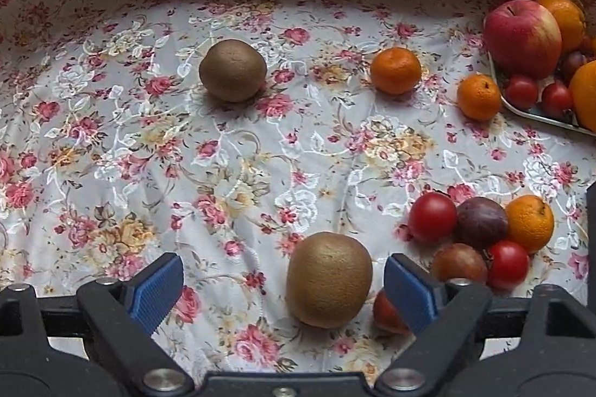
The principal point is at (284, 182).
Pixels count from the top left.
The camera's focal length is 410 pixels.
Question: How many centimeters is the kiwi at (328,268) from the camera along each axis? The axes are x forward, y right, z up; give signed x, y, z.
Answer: (22.2, 2.4, -5.8)

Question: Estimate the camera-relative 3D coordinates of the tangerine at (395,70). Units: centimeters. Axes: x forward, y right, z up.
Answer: (31.5, 8.9, 7.7)

